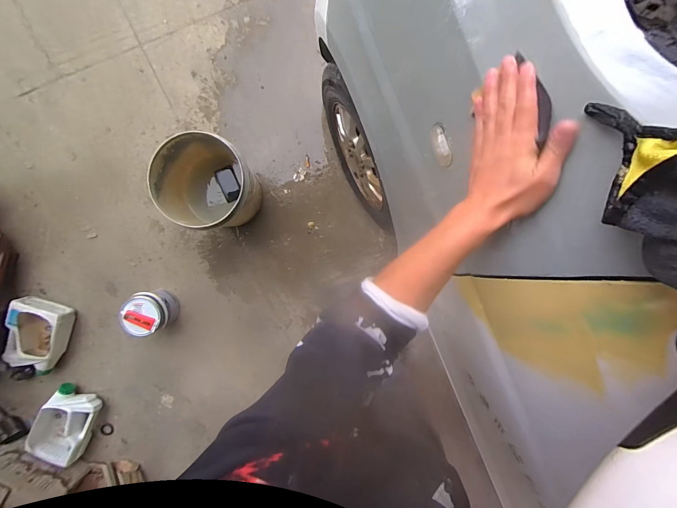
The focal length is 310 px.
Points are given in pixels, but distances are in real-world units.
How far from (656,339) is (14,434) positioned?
2.06 metres

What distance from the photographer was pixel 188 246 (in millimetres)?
1343

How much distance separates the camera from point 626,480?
0.23 meters

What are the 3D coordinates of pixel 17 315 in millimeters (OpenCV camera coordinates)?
(-1248, 238, 1211)

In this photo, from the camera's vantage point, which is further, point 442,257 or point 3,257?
point 3,257

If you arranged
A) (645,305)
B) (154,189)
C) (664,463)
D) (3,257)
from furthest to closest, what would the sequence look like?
(3,257)
(154,189)
(645,305)
(664,463)

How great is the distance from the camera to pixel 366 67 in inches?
23.36

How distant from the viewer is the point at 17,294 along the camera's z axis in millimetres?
1267

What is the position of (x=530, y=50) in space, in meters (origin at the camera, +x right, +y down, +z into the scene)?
(0.194, -0.206, 0.315)

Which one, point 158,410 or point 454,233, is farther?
point 158,410

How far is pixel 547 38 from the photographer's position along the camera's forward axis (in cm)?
30.4

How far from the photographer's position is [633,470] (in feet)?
0.74

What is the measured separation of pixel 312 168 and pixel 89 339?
3.969 ft

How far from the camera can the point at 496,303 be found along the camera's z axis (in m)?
0.48

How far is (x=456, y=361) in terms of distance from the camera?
815 mm

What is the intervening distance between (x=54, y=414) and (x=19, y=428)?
19.8 cm

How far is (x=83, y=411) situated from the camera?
130.0 centimetres

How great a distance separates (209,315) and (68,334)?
0.58 meters

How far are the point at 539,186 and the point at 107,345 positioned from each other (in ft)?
5.29

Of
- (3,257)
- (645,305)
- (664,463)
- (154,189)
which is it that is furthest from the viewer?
(3,257)

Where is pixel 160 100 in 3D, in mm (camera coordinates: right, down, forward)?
(-753, -646, 1317)

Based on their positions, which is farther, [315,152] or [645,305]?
[315,152]

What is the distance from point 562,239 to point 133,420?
1737mm
